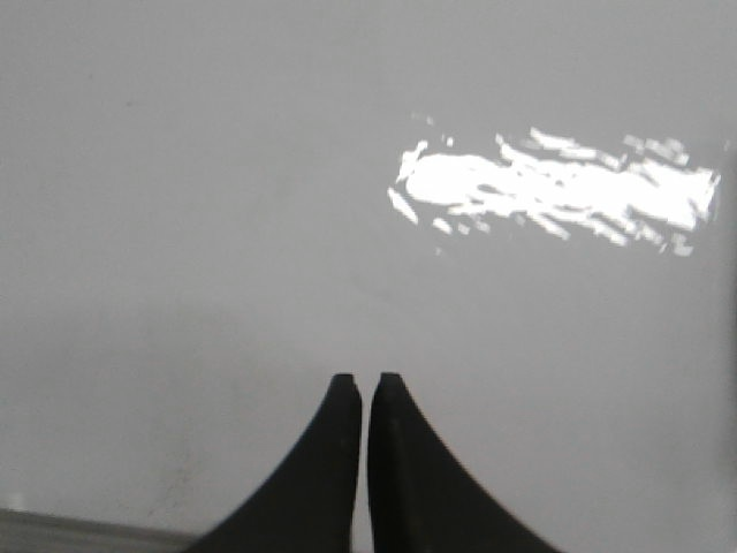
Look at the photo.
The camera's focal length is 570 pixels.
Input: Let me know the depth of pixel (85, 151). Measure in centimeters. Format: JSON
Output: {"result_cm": 19.8}
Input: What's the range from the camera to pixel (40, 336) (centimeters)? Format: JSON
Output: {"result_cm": 18.0}
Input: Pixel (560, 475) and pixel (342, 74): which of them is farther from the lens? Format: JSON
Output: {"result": "pixel (342, 74)"}
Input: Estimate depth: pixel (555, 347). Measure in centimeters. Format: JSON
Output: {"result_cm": 19.3}
